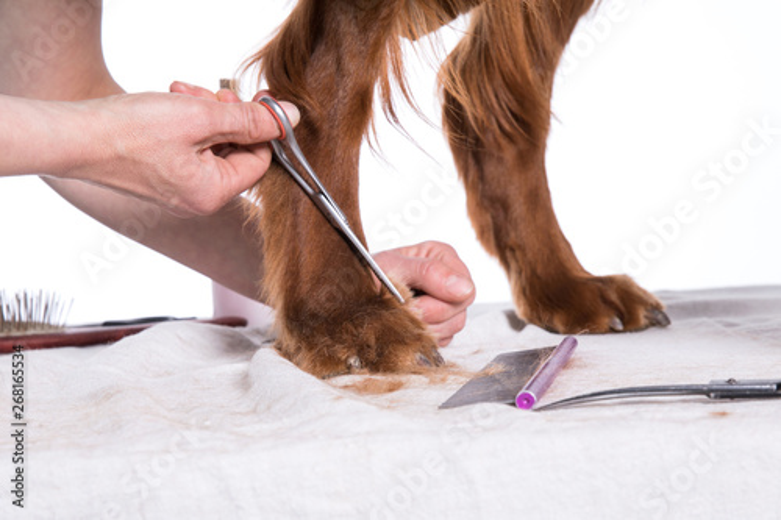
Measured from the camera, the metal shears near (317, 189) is 79 cm away.
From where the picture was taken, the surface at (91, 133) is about 71 cm away.
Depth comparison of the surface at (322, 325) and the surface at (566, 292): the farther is the surface at (566, 292).
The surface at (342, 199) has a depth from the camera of 81 cm.
